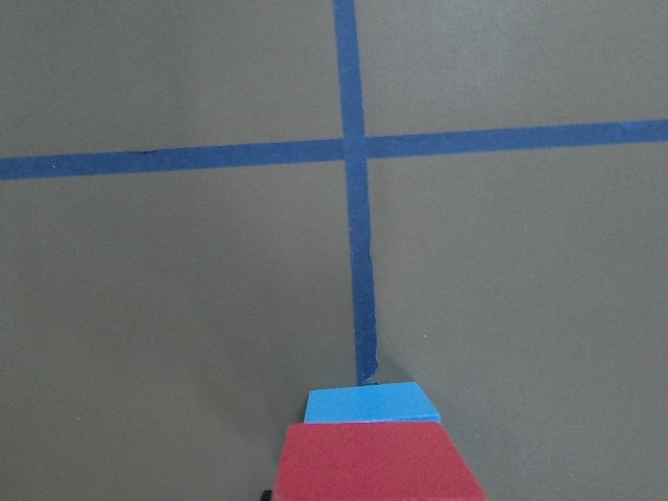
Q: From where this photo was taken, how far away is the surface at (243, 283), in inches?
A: 8.7 inches, roughly.
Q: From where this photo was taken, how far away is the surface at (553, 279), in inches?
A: 8.7 inches, roughly.
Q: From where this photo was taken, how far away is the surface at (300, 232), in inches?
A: 8.7 inches, roughly.
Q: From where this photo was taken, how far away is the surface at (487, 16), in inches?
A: 8.7 inches, roughly.
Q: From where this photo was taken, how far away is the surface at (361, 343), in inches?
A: 8.6 inches, roughly.
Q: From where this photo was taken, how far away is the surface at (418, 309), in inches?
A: 8.7 inches, roughly.
